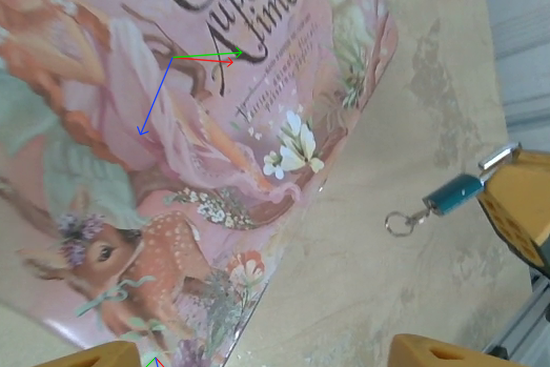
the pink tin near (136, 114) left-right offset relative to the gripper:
left: 1.8 inches
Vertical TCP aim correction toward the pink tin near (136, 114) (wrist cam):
up
